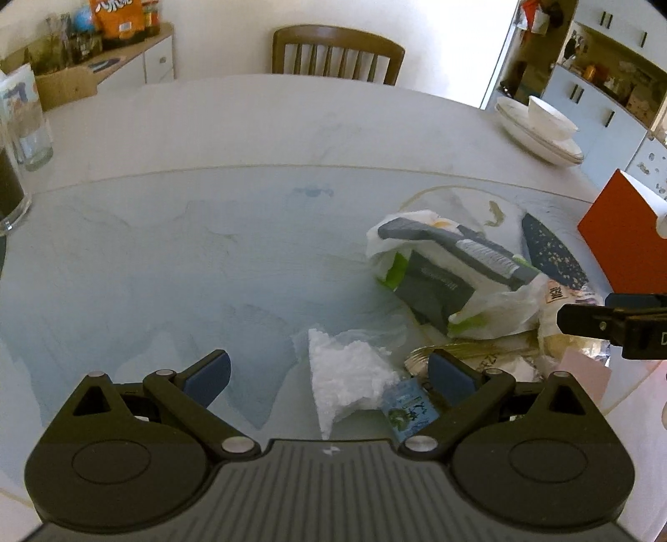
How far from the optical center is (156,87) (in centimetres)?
39.9

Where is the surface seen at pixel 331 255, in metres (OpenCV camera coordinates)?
(0.001, -0.017, 0.228)

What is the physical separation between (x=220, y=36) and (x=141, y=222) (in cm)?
100.6

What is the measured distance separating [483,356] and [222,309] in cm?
16.8

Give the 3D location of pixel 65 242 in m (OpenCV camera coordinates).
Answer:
(-0.227, -0.031, 0.197)

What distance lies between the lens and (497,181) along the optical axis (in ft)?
1.139

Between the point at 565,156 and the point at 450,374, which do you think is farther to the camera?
the point at 565,156

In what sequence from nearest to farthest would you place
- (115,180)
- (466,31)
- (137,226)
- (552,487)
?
(552,487) → (137,226) → (115,180) → (466,31)

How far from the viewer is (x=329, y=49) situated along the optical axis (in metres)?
0.895

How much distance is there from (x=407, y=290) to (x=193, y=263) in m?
0.147

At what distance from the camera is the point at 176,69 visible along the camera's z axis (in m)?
0.852

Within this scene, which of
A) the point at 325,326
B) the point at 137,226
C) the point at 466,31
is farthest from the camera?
the point at 466,31

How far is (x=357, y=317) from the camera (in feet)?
0.657

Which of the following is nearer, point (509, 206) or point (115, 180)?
point (115, 180)

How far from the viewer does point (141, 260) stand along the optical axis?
200 millimetres

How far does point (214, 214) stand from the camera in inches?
9.32

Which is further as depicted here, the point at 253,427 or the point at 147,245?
the point at 147,245

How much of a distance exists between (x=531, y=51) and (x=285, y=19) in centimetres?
247.9

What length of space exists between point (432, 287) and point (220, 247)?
0.148 m

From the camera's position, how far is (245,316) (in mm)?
189

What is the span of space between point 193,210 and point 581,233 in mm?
459

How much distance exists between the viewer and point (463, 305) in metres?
0.163

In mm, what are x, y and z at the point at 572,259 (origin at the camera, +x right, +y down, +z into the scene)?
(280, -22, 283)
